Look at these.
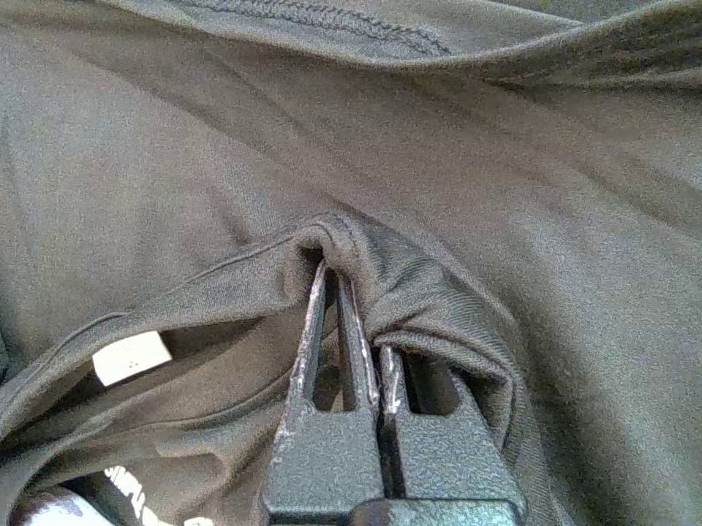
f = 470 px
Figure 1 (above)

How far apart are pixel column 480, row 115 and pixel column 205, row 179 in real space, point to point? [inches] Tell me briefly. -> Around 3.3 in.
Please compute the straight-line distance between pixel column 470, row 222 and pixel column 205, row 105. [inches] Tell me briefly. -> Roughly 3.7 in.
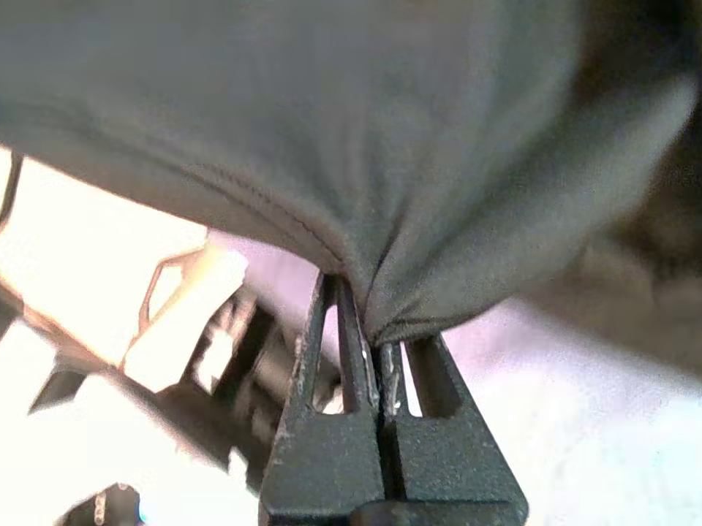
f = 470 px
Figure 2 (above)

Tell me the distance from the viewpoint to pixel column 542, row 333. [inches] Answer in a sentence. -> It's roughly 9.2 in from the lens.
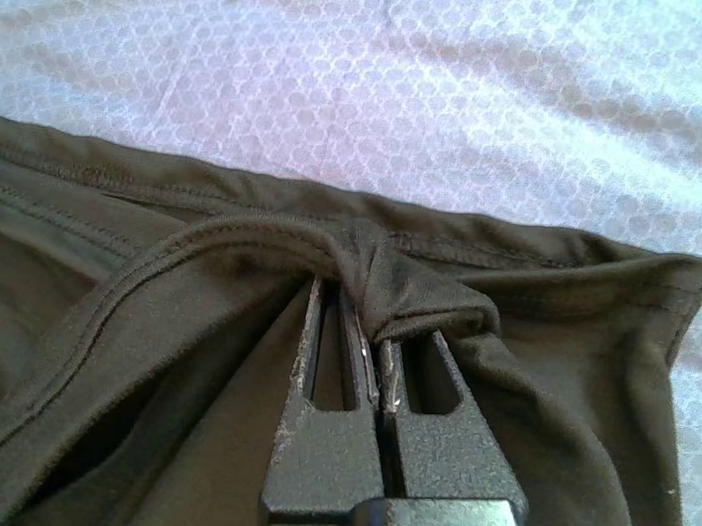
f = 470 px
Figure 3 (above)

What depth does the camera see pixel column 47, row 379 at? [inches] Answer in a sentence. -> I'd estimate 5.4 in.
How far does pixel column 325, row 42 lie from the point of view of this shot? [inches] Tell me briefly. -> Roughly 6.8 in.
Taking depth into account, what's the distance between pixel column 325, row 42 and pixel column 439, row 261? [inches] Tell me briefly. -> Just about 3.7 in.
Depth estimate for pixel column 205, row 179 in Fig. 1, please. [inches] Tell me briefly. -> About 5.8 in.
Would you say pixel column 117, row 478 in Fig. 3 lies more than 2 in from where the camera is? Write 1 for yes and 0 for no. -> 1
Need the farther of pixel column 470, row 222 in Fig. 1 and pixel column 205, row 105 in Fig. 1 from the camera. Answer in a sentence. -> Pixel column 205, row 105 in Fig. 1 is further away.
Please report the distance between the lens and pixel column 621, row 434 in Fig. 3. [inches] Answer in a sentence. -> The depth is 4.9 in.
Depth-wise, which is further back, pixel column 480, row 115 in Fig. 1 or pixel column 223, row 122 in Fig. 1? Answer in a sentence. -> I think pixel column 223, row 122 in Fig. 1.
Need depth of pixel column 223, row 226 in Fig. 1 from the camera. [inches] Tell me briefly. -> Looks like 5.6 in.
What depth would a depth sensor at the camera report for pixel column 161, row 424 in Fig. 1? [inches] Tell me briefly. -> Estimated at 5.3 in.
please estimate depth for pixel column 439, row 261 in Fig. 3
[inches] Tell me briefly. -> Close to 5.5 in.
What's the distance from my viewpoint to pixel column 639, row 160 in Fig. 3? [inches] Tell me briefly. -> Somewhere near 6.1 in.
